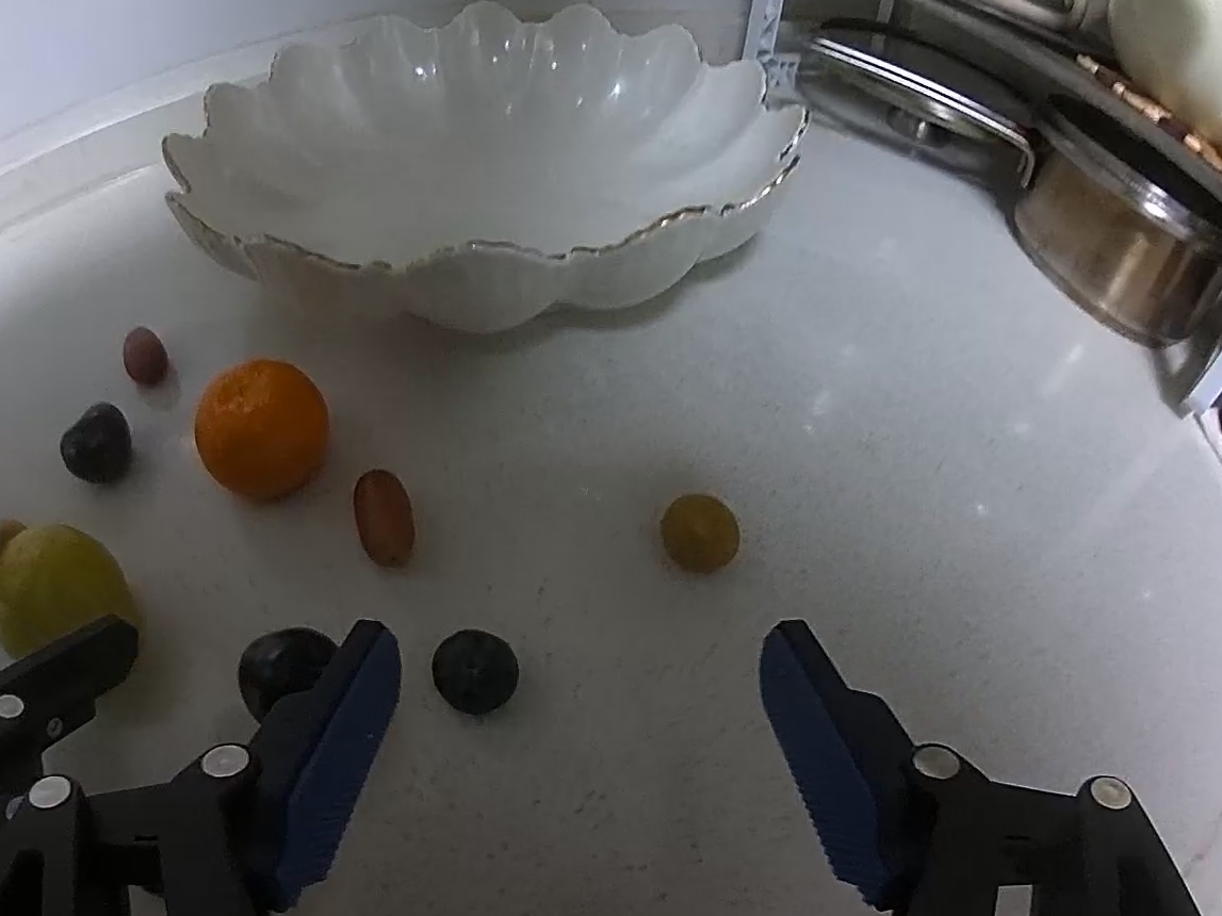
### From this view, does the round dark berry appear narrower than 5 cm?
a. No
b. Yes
b.

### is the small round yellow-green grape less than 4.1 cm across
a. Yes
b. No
a.

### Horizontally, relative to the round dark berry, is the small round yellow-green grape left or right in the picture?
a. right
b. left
a.

